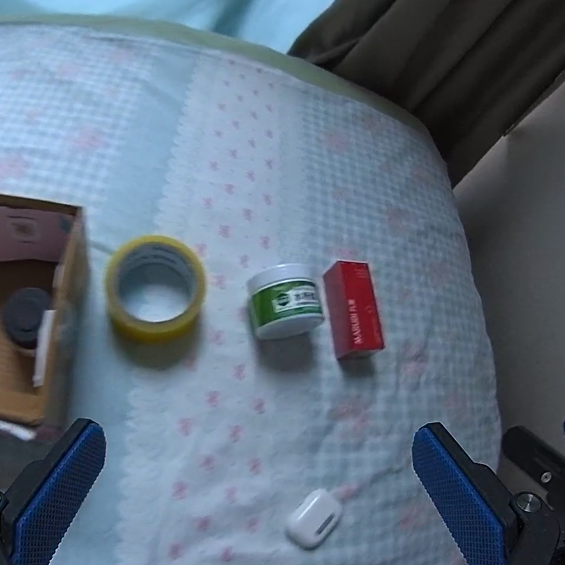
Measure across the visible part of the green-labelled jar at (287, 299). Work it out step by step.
True size ≈ 7.1 cm
Edges: (248, 310), (319, 292)
Size in the image = sqrt((319 - 248)^2 + (310 - 292)^2) = 73 px
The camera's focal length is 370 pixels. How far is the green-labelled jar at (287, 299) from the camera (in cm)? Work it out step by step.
Distance = focal length * true size / size in the image = 370 * 7.1 / 73 = 36.0 cm
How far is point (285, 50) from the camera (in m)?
0.750
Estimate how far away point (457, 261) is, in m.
0.542
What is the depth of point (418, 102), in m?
0.671
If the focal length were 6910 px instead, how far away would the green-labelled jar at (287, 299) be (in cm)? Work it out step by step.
Distance = focal length * true size / size in the image = 6910 * 7.1 / 73 = 672.1 cm
